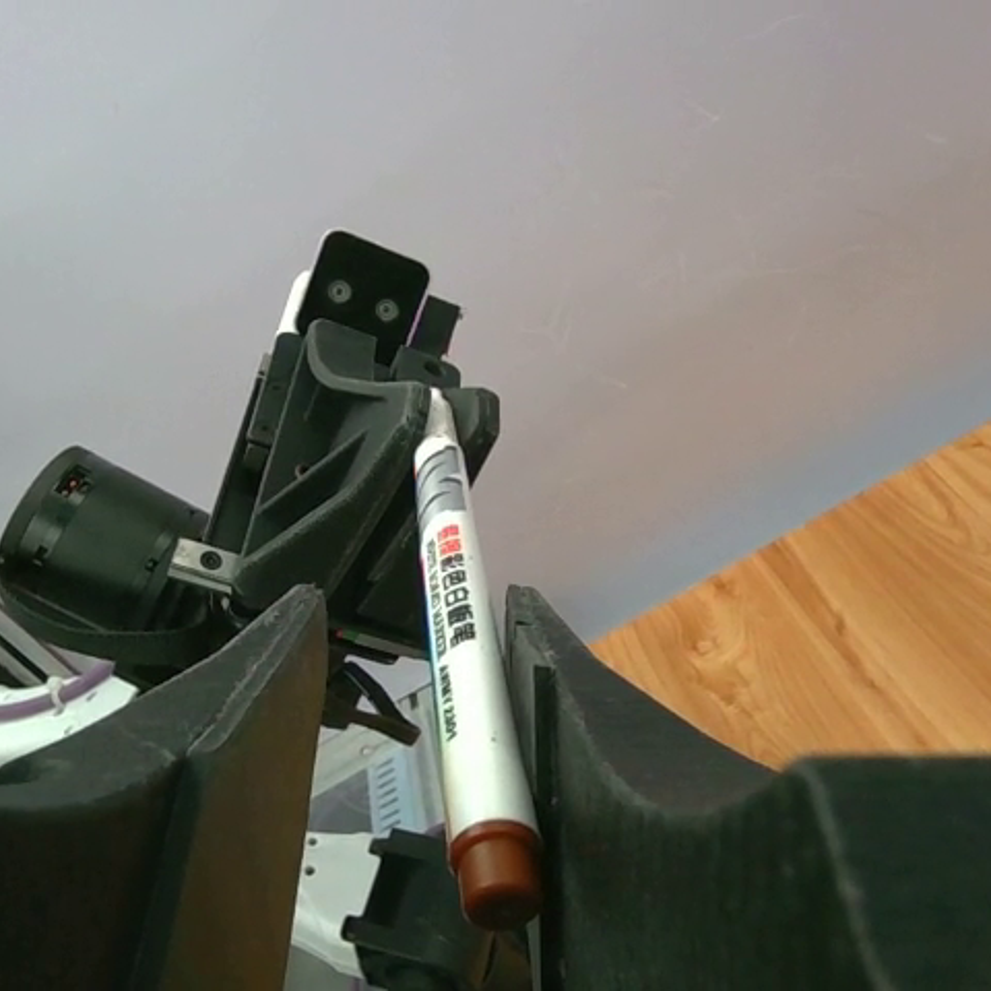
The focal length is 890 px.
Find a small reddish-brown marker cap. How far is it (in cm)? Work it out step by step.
Location: (492, 851)
Endpoints: (494, 820), (494, 930)
Size in the image = 930 − 820 = 110 px
Real size ≈ 1.1 cm
Distance = focal length × real size ÷ size in the image = 890 × 1.1 ÷ 110 = 8.9 cm
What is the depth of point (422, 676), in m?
0.808
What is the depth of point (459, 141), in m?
0.593
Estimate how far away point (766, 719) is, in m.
0.609
